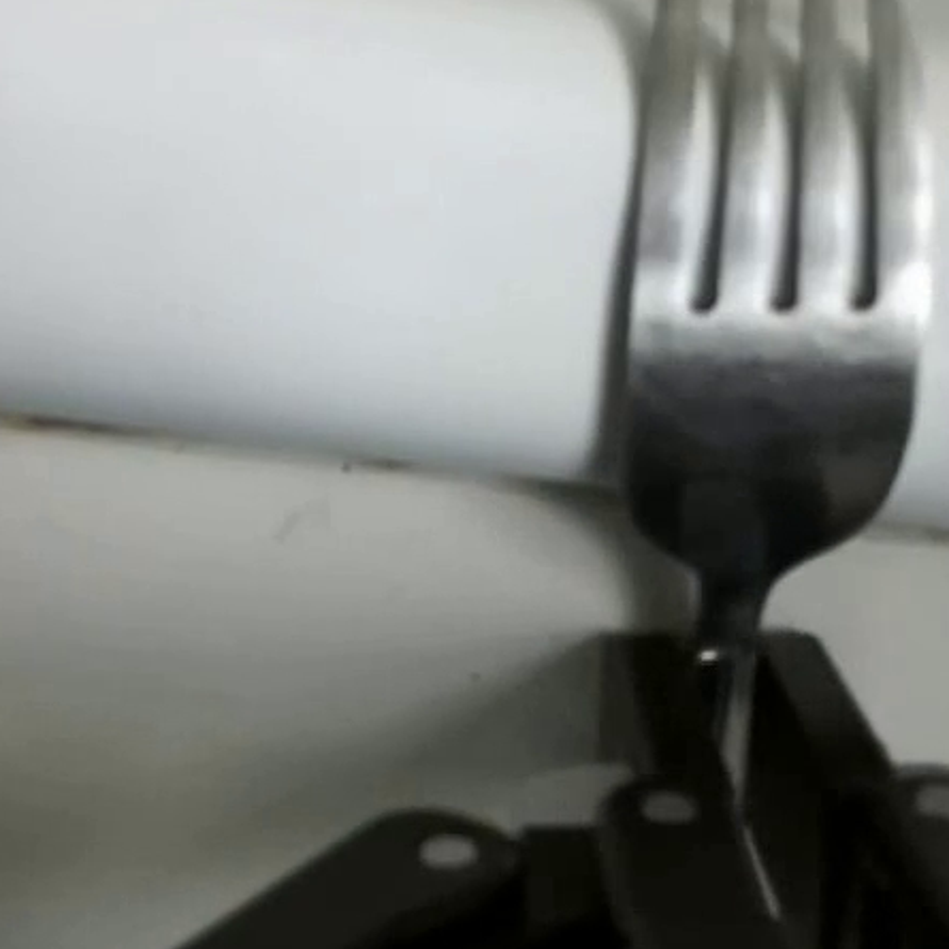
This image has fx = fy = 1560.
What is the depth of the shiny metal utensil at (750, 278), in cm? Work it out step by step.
True span ≈ 2.6 cm
Endpoints: (629, 272), (928, 288)
Span in the image = √((928 - 629)² + (288 - 272)²) = 299 px
Depth = focal length × true span / span in the image = 1560 × 2.6 / 299 = 13.6 cm
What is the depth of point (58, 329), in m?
0.141
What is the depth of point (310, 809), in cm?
17.6
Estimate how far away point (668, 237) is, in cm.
13.3
